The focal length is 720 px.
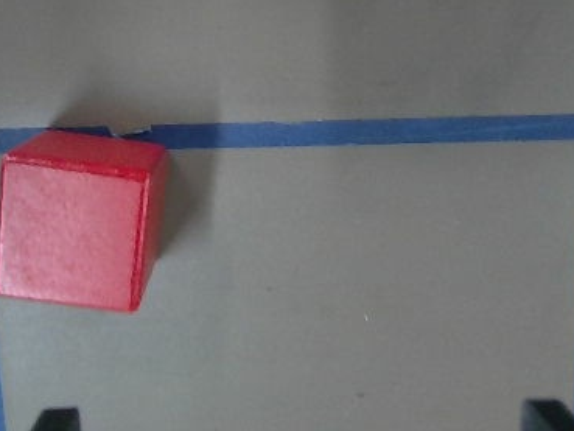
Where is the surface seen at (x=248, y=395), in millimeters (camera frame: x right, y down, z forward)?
(-16, 74, 306)

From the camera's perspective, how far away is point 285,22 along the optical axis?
266 mm

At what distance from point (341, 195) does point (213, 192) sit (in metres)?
0.05

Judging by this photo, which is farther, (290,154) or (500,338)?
(500,338)

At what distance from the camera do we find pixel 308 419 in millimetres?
310

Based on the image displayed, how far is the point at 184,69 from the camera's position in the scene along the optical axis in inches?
10.59

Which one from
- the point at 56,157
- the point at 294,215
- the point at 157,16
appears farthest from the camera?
the point at 294,215

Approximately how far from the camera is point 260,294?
294 mm

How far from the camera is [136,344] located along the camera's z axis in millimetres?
298

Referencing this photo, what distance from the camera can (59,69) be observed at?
26.7 cm

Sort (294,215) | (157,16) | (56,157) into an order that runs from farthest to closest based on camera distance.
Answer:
(294,215) → (157,16) → (56,157)

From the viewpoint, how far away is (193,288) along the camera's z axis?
0.29 metres

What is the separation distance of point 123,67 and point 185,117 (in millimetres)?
30

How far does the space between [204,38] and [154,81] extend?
25 mm

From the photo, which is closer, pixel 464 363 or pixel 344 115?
pixel 344 115

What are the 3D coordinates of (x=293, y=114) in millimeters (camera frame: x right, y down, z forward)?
(2, -39, 275)

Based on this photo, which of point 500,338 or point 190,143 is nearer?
point 190,143

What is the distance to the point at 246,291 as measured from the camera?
0.29 metres

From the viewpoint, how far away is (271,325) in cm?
29.8

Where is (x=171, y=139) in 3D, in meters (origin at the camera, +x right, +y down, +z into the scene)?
(-0.044, -0.029, 0.276)

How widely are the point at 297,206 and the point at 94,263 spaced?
0.281 feet

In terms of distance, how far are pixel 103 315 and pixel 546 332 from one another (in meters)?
0.18

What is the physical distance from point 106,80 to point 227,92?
1.83 inches
